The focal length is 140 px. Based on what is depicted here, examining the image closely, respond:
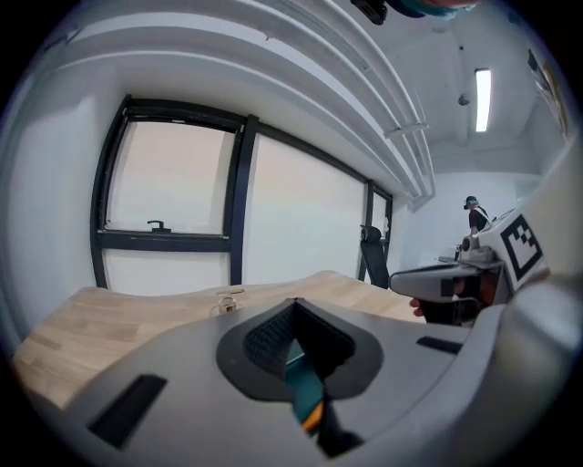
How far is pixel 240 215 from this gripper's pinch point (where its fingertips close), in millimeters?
748

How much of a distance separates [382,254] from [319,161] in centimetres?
105.8

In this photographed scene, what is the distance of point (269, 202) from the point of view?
0.954m

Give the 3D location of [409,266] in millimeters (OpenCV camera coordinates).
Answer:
(2517, 707, 2377)

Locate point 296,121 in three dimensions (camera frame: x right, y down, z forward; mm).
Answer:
(31, -758, 778)

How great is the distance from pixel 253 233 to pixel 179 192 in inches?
20.39

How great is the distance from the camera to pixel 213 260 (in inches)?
29.60

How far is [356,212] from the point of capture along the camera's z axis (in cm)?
158.2

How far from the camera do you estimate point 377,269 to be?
1.011 m

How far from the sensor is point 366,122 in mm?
884

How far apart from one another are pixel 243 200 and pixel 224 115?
568 millimetres

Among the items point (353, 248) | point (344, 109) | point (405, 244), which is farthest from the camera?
point (405, 244)

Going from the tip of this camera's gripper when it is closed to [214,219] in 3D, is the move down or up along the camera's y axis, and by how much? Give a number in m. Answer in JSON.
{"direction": "up", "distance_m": 0.140}

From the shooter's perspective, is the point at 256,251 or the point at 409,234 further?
the point at 409,234

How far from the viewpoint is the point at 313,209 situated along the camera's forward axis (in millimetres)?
1190

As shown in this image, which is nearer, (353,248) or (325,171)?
(325,171)

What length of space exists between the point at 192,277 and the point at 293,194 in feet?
2.972

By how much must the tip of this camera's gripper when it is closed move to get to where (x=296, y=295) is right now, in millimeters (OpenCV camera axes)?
(11, 203, 436)

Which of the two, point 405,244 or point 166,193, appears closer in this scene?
point 166,193

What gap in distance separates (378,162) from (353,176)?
31.6 centimetres

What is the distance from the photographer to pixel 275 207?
0.984 meters

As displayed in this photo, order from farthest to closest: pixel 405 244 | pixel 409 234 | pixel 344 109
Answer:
pixel 409 234, pixel 405 244, pixel 344 109

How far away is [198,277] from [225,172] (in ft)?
2.151

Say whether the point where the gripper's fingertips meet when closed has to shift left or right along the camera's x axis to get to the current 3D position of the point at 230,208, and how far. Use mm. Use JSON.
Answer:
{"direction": "left", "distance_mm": 368}

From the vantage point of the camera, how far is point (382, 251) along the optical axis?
1.184 metres

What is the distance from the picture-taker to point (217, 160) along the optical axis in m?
0.715

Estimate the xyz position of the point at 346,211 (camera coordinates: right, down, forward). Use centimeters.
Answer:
(60.8, -25.3, 146.0)
